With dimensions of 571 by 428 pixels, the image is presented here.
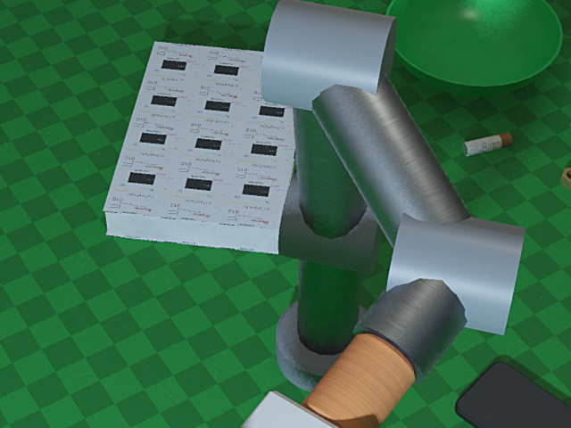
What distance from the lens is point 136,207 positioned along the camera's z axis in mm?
1213

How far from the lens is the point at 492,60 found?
4.622ft

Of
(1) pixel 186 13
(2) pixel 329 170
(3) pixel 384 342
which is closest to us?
(3) pixel 384 342

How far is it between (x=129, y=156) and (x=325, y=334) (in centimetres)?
30.1

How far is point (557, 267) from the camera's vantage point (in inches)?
47.90

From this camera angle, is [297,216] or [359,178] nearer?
[359,178]

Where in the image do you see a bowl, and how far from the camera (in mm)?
[475, 43], 1428 mm

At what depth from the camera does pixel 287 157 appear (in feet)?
4.136

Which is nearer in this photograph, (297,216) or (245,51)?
(297,216)

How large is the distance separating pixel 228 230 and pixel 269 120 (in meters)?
0.143

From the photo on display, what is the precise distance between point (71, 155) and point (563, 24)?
22.52 inches

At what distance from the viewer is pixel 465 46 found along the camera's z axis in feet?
4.669

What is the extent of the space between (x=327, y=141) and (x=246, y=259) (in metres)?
0.371

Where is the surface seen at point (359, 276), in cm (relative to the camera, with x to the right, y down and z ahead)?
(6.0, 5.1, 104.4)

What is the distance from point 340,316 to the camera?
1.064 metres

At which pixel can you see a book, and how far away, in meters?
(203,153), 1.262 meters

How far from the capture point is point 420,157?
788mm

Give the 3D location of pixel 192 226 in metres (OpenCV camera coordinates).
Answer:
(-0.087, 0.011, 1.212)

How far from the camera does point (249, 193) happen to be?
1.227 meters
